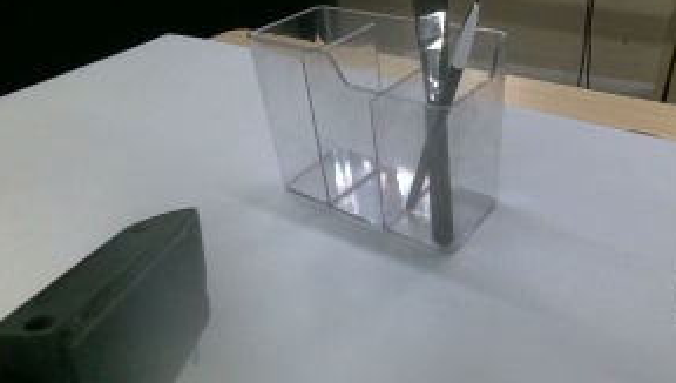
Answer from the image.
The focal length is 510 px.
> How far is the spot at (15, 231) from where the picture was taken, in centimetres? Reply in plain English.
The camera's distance to the spot at (15, 231) comes out to 33.7 cm.
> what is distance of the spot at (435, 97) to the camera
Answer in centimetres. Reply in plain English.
The depth at the spot at (435, 97) is 25.8 cm.
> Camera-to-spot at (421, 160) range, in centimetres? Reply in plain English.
The spot at (421, 160) sits 23.7 cm from the camera.
